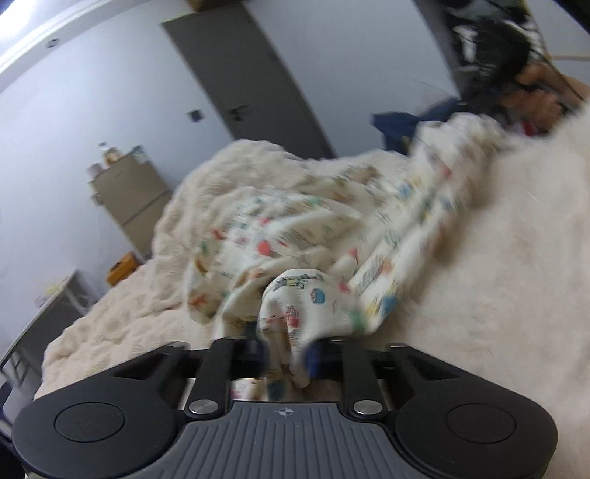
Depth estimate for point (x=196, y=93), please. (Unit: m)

Roughly 1.758 m.

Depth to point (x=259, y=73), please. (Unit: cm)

Roughly 193.1 cm.

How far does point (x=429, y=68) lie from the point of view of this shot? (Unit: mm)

Roughly 1229 mm.

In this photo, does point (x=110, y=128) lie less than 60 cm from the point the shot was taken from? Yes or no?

No.

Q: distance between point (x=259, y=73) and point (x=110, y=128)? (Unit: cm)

Roughly 126.5 cm.

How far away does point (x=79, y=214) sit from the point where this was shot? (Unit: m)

Roughly 1.521 m.

